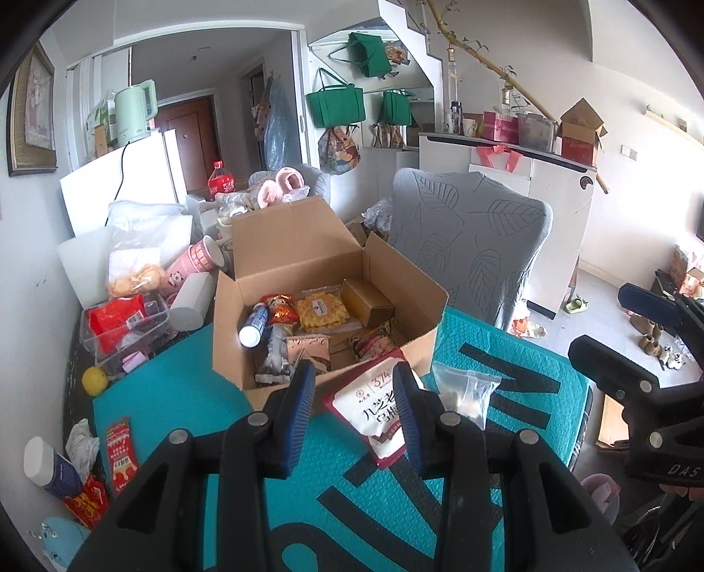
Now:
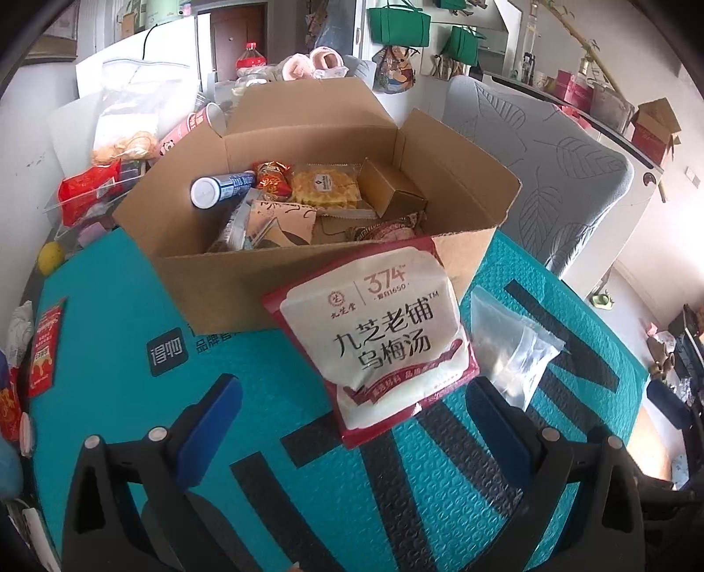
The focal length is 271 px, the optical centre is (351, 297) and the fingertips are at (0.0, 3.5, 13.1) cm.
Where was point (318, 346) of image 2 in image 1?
[355, 419]
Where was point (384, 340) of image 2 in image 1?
[387, 407]
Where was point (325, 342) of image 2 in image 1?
[358, 416]
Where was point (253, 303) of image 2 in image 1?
[315, 404]
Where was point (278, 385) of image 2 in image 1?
[332, 446]
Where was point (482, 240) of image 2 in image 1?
[431, 336]
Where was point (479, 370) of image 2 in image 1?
[446, 408]
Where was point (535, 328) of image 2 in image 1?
[477, 375]
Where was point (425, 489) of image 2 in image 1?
[433, 481]
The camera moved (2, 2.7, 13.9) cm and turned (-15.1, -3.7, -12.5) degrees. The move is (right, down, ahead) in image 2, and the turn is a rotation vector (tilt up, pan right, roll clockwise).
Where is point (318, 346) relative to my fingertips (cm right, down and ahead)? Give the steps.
Same point in image 1: (355, 419)
Lens distortion: too large to triangulate
Depth ≈ 14.4 cm
Right of the camera = (x - centre x) · depth / focal length = (318 - 351) · 14.4 / 271 = -1.8 cm
Down from the camera = (y - centre y) · depth / focal length = (346 - 297) · 14.4 / 271 = 2.6 cm
From the fingertips = (right, down, depth) - fingertips = (-1.8, 2.6, 14.4) - (0.0, 3.5, 13.1) = (-1.8, -0.9, 1.3) cm
Would the fingertips close on that exact spot? no
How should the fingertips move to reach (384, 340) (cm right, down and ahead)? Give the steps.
Same point in image 1: (387, 407)
Lens distortion: small
Without the rotation = (387, 407) rotated by (15.1, 3.7, 12.5) degrees = (386, 338)
Shift in x = 386 - 384 = 2 px, too small to triangulate
Depth ≈ 14.3 cm
Right of the camera = (x - centre x) · depth / focal length = (384 - 351) · 14.3 / 271 = 1.7 cm
Down from the camera = (y - centre y) · depth / focal length = (340 - 297) · 14.3 / 271 = 2.3 cm
From the fingertips = (right, down, depth) - fingertips = (1.7, 2.3, 14.3) - (0.0, 3.5, 13.1) = (1.7, -1.2, 1.2) cm
Would the fingertips close on that exact spot? maybe
